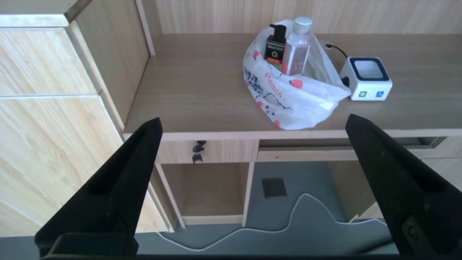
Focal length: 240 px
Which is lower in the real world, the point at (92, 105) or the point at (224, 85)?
The point at (224, 85).
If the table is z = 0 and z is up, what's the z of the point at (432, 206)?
334 millimetres.
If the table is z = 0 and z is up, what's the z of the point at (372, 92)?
28 millimetres.
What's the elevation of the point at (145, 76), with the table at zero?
0 millimetres.
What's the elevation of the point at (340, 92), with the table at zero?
82 millimetres.
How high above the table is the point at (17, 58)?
175 millimetres.
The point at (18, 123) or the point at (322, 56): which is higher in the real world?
The point at (322, 56).
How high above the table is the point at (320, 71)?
55 millimetres.
